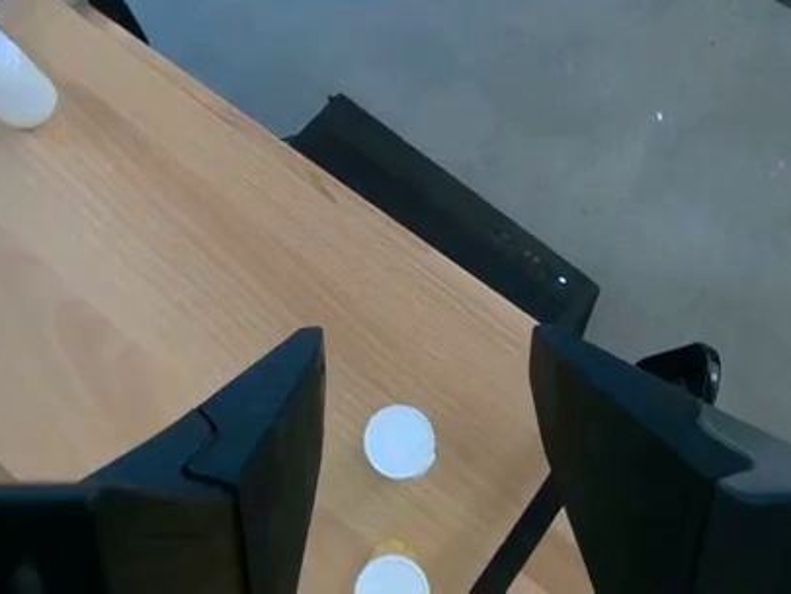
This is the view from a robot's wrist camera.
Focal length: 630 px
Which direction and how far sideways to align the fingertips with the white cap located at x=397, y=430 in millimeters?

Left: 3 mm

up or down, gripper frame, gripper line to the white cap located at x=397, y=430, how far
A. up: 91 mm
B. down: 91 mm

B

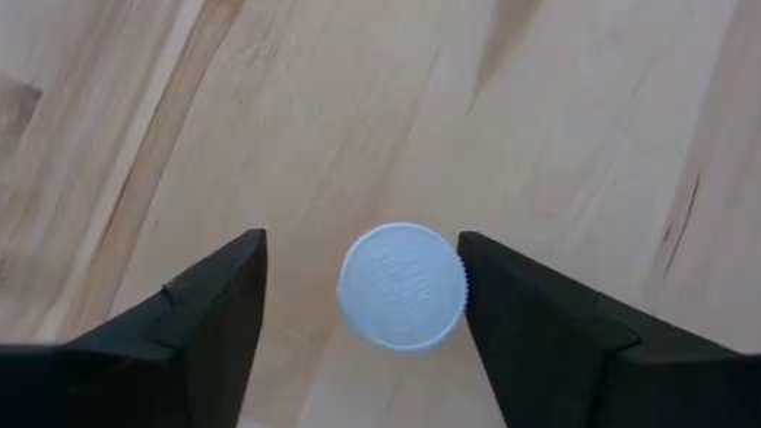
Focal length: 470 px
Which direction and how far sideways to align the fingertips with the white cap in millimeters?

Right: 5 mm

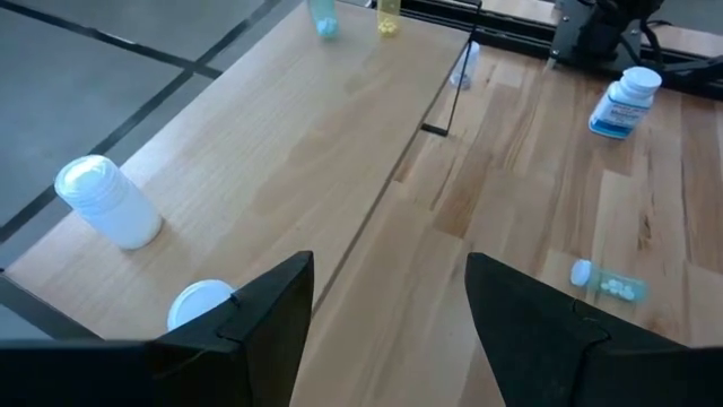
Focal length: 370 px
Which direction and how far sideways to align the fingertips with the cap located at x=207, y=293?
A. left: 80 mm
B. right: 80 mm

A

